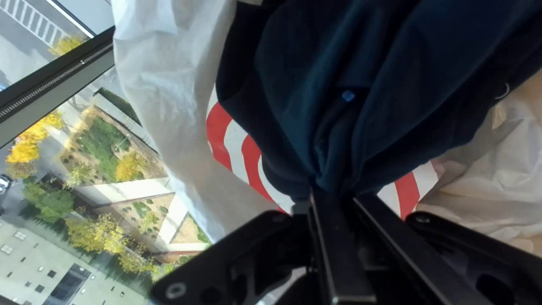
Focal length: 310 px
range to the point at x=418, y=238 = 10.0 centimetres
spatial distance the point at x=418, y=238 to the point at x=208, y=257 = 6.7 centimetres
real distance the point at x=321, y=141 to the point at x=475, y=89 = 8.5 centimetres
